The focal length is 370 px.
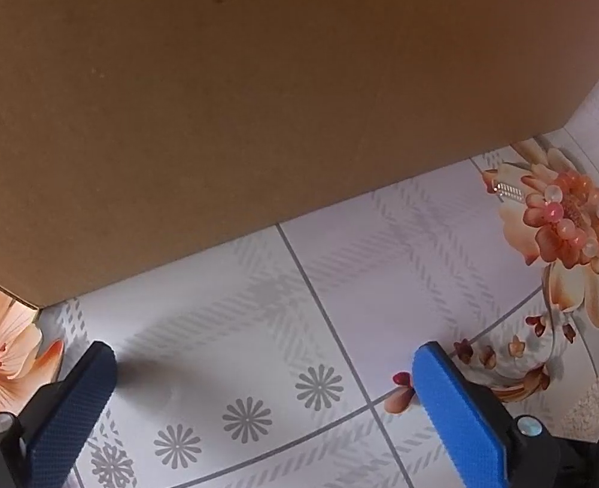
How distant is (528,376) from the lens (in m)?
0.113

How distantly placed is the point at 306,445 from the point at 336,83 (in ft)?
0.326

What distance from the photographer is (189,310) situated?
116 millimetres

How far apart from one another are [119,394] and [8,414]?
45mm

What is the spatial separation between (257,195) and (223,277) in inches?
1.27

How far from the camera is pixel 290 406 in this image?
0.344 feet

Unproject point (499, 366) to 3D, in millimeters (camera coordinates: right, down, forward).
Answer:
(74, 44, 115)

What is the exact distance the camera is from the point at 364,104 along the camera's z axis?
89 mm

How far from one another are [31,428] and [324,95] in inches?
3.93

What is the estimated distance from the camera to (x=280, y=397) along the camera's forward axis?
0.106m

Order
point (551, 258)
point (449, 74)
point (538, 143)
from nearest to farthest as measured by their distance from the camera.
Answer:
point (449, 74), point (551, 258), point (538, 143)

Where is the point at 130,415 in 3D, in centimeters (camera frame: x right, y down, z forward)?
(-5.2, 5.4, 9.8)

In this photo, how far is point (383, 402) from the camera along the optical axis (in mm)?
108

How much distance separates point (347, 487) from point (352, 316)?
56 mm

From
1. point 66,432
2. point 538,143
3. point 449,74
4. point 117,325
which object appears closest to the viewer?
point 66,432

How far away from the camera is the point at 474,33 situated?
0.251 ft

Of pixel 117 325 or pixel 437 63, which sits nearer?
pixel 437 63

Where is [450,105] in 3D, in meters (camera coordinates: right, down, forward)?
(0.049, -0.044, 0.106)

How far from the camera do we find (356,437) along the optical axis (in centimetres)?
10.2

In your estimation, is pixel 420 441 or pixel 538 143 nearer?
pixel 420 441

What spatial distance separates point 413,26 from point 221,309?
98 mm

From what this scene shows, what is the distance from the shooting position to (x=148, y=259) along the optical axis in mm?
111

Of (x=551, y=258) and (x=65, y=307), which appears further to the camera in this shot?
(x=551, y=258)
